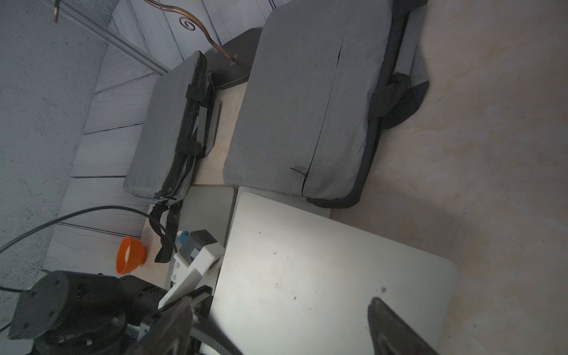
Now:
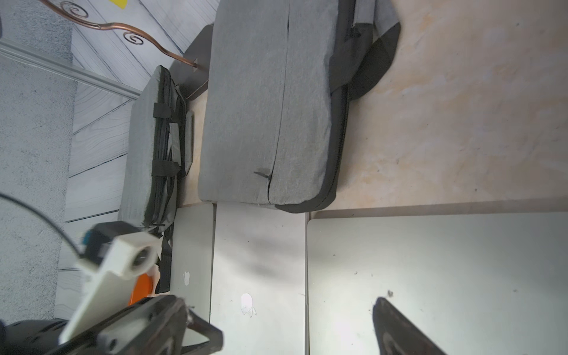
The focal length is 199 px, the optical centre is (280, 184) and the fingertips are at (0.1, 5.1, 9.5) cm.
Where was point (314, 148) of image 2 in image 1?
[349, 159]
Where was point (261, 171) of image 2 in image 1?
[297, 168]
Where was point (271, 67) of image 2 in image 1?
[316, 85]
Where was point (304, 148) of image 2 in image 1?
[340, 157]
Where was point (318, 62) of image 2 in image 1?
[362, 94]
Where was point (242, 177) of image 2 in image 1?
[276, 170]
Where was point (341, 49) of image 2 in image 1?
[383, 89]
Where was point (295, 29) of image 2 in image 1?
[345, 61]
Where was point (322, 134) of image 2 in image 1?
[357, 150]
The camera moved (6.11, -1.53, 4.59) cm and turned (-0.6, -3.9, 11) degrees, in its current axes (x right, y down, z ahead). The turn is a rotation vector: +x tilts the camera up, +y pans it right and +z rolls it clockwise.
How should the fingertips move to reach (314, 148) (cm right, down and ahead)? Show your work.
In image 1: (349, 159)
Lens distortion: small
With the camera's turn undone = (349, 159) rotated by (0.6, 3.9, -11) degrees = (358, 142)
Parallax in x = 358 - 314 = 44 px
Pixels from centre = 358 - 280 = 78 px
Depth = (focal length * move right - pixels from centre * move ahead) / parallax = (199 * 6.11 - 78 * 4.59) / 44 = (1215.89 - 358.02) / 44 = 857.87 / 44 = 19.5 cm
Right of the camera: about 3.3 cm
Down from the camera: about -3.3 cm
From the fingertips = (right, down, depth) - fingertips = (3.3, -3.3, 19.5) - (0.1, 5.1, 9.5) = (3.2, -8.4, 10.0) cm
Would the fingertips close on that exact spot? no
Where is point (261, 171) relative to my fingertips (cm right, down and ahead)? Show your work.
In image 1: (297, 168)
Lens distortion: small
With the camera's turn undone = (297, 168) rotated by (0.6, 3.9, -11) degrees = (307, 162)
Parallax in x = 307 - 261 = 46 px
Pixels from centre = 307 - 280 = 27 px
Depth = (focal length * move right - pixels from centre * move ahead) / parallax = (199 * 6.11 - 27 * 4.59) / 46 = (1215.89 - 123.93) / 46 = 1091.96 / 46 = 23.7 cm
Right of the camera: about -2.3 cm
Down from the camera: about -1.4 cm
From the fingertips = (right, down, depth) - fingertips = (-2.3, -1.4, 23.7) - (0.1, 5.1, 9.5) = (-2.4, -6.5, 14.2) cm
Would the fingertips close on that exact spot? no
